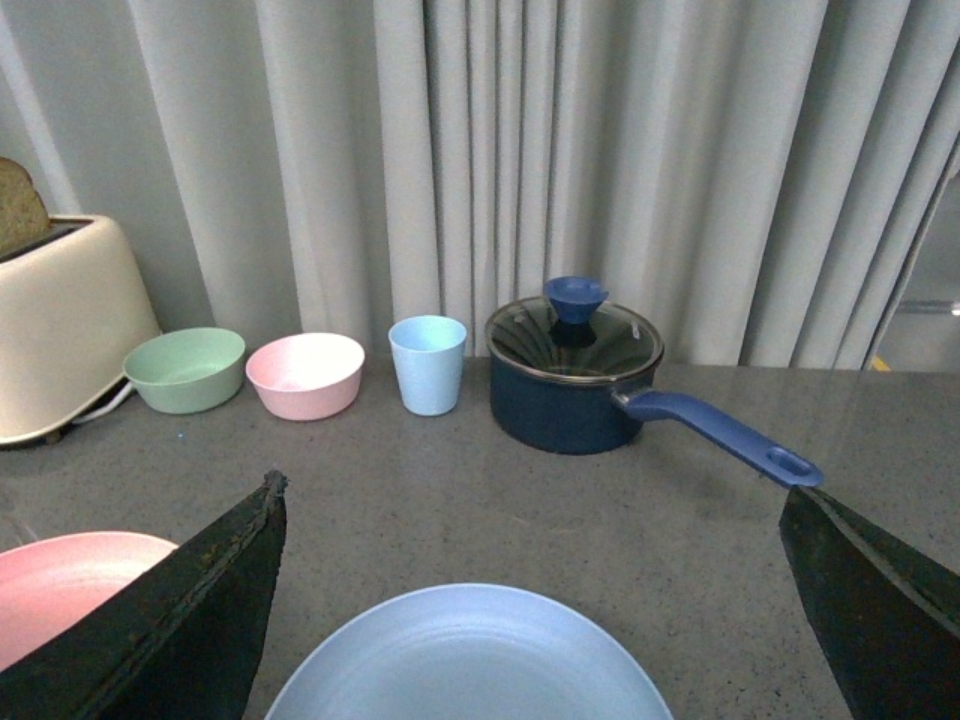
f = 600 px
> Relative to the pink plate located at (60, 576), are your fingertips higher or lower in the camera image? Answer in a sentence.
In the camera image, the fingertips appear higher than the pink plate located at (60, 576).
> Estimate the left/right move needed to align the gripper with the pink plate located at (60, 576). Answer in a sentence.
The lateral move that lines the hand up with the pink plate located at (60, 576) is 0.291 m to the left.
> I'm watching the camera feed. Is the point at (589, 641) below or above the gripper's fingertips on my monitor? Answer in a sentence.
The point at (589, 641) appears below the gripper's fingertips in the image.
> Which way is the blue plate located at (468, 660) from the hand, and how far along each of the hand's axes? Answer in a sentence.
In gripper coordinates, the offset from the fingertips to the blue plate located at (468, 660) is 0.016 m to the left, 0.267 m down and 0.149 m forward.
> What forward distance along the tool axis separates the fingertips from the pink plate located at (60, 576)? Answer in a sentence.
Counting only the direction the gripper points, the pink plate located at (60, 576) is ahead of the jaw tips by 0.197 m.
